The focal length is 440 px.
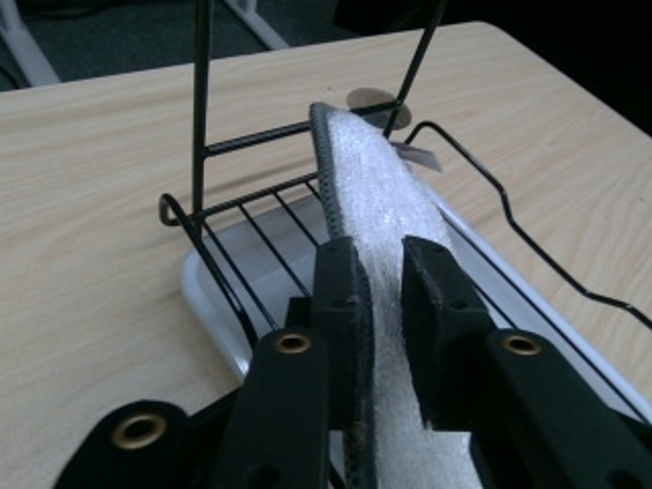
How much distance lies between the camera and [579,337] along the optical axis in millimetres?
221

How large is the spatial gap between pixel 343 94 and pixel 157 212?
16.6 cm

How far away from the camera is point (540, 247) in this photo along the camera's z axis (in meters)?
0.273

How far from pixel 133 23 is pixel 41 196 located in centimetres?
146.2

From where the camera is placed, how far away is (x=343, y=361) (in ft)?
0.251

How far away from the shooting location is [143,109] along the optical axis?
0.856 ft

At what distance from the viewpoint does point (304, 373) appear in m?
0.064

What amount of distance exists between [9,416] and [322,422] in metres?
0.150

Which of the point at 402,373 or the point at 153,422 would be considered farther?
the point at 402,373

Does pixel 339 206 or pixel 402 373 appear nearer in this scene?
pixel 402 373

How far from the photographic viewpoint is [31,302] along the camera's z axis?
0.582ft

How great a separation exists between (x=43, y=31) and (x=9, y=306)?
1.439m

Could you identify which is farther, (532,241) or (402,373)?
(532,241)

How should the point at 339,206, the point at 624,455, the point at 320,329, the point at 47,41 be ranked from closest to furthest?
1. the point at 624,455
2. the point at 320,329
3. the point at 339,206
4. the point at 47,41

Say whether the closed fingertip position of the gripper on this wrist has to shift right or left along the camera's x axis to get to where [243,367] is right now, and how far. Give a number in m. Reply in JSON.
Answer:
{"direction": "left", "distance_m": 0.042}

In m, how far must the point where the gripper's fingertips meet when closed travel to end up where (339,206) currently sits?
0.023

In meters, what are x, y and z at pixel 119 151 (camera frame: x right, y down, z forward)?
(-0.109, -0.049, 0.236)

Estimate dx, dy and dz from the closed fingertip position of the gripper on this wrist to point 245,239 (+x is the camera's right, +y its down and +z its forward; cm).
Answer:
(-4.9, -1.0, 8.3)

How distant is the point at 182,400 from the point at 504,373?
0.139 meters

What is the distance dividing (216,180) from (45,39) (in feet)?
4.469

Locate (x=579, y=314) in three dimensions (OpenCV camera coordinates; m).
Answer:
(0.145, 0.040, 0.246)

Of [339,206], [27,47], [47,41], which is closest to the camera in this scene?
[339,206]

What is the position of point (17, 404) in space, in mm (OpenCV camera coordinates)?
(-107, 55, 155)

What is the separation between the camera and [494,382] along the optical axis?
0.065m

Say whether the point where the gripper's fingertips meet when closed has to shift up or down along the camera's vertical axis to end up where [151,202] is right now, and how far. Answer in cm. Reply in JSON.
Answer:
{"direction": "up", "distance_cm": 2.8}

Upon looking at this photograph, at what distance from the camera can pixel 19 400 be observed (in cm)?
15.6

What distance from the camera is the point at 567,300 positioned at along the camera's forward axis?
0.250 metres
